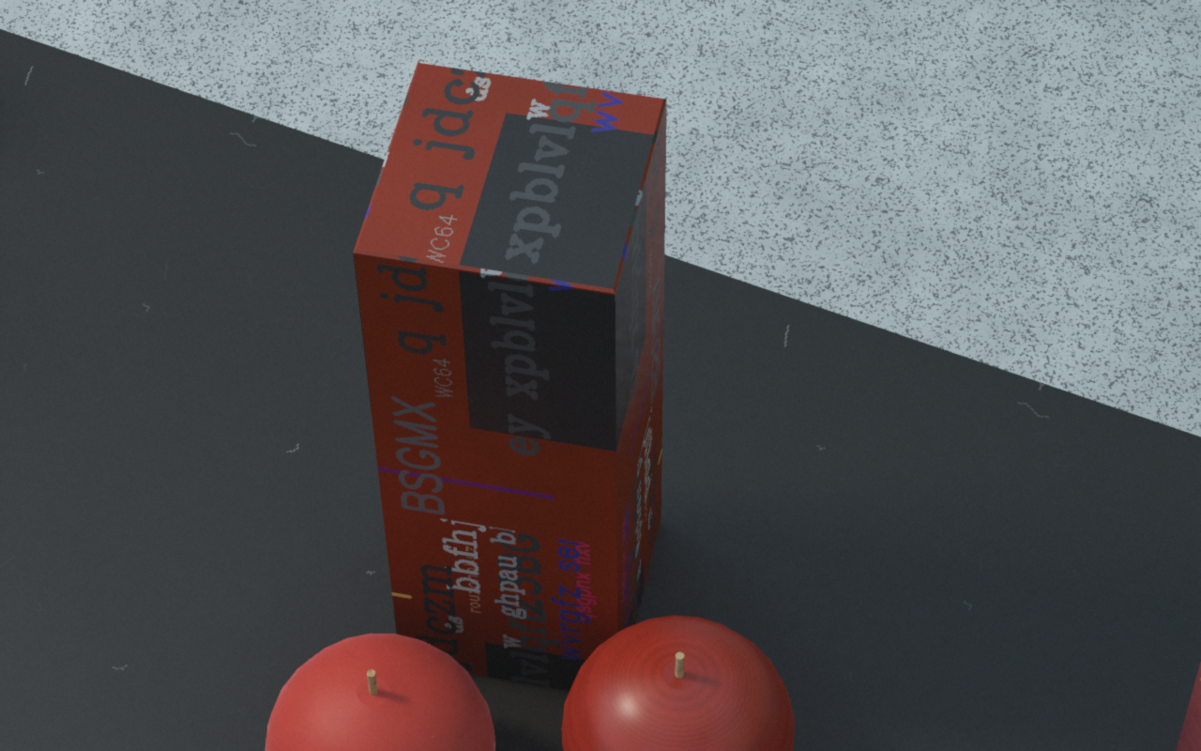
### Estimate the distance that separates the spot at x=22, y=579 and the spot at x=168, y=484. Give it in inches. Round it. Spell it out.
Two inches.

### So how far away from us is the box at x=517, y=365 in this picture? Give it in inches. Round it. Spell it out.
Thirty-two inches.

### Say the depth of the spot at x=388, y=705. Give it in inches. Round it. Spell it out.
Thirty-four inches.

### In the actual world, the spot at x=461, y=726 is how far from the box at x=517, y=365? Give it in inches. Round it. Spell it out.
Five inches.

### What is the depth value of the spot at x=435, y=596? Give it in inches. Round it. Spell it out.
Thirty-six inches.

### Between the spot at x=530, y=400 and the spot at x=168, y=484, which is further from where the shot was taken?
The spot at x=168, y=484.

